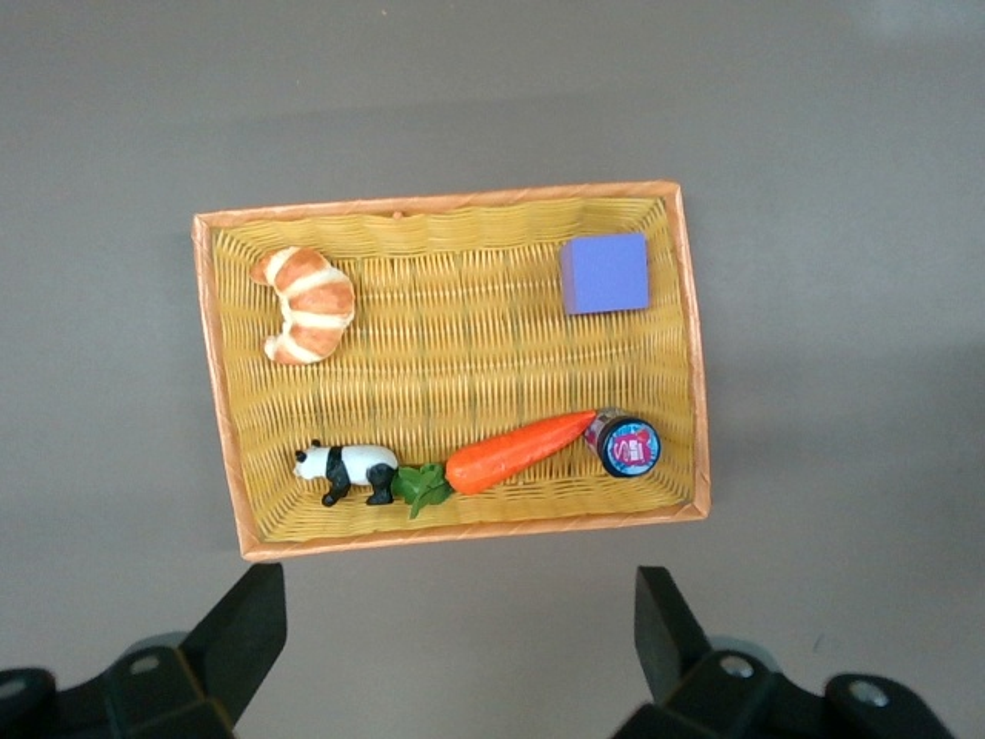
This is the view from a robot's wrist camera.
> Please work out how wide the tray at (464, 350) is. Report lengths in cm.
27.7 centimeters
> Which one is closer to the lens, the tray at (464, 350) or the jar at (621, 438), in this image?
the jar
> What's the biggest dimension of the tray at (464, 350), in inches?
15.5 inches
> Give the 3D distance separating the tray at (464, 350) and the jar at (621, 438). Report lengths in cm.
16.4 centimeters
